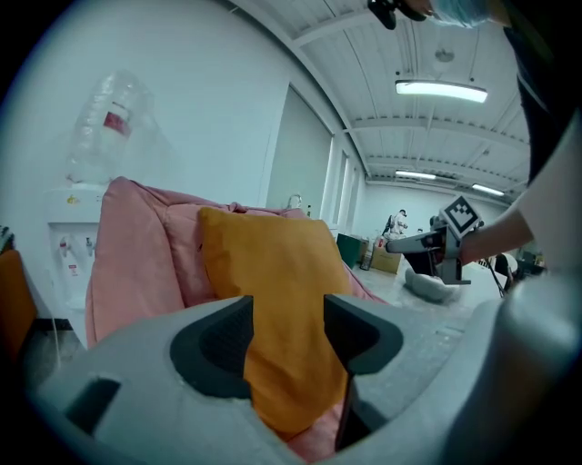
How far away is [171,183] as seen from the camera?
2.082 ft

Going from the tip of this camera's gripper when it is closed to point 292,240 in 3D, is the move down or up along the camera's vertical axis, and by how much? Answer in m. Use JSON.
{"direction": "up", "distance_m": 0.029}

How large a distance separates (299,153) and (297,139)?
0.20 metres

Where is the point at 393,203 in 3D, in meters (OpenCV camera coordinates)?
(3.551, -0.891, 4.101)

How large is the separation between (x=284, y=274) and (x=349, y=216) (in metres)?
4.11

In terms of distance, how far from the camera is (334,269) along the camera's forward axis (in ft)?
1.12

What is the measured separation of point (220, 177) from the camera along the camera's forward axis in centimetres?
87.6

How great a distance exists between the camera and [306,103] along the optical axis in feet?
5.29

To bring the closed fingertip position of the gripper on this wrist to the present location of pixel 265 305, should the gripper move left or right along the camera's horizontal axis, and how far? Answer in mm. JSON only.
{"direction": "left", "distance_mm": 51}

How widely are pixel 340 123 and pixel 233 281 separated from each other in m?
3.17

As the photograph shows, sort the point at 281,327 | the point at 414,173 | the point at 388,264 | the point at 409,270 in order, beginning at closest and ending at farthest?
1. the point at 281,327
2. the point at 409,270
3. the point at 388,264
4. the point at 414,173

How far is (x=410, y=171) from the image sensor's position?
10.066 feet

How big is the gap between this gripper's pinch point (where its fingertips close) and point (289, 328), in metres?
0.15

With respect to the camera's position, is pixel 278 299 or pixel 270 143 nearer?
pixel 278 299

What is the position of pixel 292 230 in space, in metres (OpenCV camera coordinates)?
(0.003, 0.002, 0.322)

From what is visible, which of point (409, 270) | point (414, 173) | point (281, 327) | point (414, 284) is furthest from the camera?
point (414, 173)

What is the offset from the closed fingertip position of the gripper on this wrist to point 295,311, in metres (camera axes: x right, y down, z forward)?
(-0.001, 0.093, 0.114)

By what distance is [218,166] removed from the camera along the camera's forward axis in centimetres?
84.3

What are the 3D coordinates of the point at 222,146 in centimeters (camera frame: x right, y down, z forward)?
(-48.4, -58.5, 82.3)

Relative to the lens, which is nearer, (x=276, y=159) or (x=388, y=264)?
(x=276, y=159)

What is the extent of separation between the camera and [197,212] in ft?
0.90

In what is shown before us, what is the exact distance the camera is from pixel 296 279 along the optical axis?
0.26 meters

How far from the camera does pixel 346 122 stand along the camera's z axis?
207.7 cm

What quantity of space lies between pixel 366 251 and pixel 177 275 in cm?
304.7

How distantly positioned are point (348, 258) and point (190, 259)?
6.737 feet

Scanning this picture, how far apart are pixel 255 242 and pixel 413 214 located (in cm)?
550.0

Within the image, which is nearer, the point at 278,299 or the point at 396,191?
the point at 278,299
